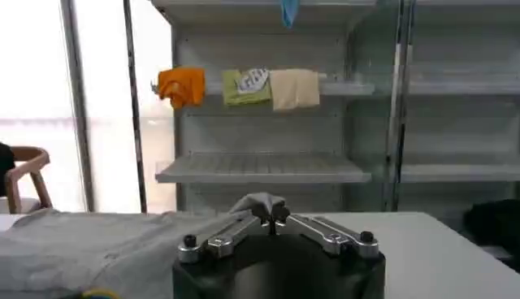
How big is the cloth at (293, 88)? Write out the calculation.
Real size ≈ 18.3 cm
Edge pixels: (271, 90), (317, 87)
Apparent size = sqrt((317 - 271)^2 + (90 - 87)^2) = 46 px
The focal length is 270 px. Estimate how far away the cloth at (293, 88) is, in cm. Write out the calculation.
Distance = focal length * real size / apparent size = 270 * 18.3 / 46 = 107.4 cm
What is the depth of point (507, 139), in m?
1.486
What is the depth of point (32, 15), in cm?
162.4
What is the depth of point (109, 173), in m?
1.778
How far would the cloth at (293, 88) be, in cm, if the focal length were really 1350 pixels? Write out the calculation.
Distance = focal length * real size / apparent size = 1350 * 18.3 / 46 = 537.1 cm
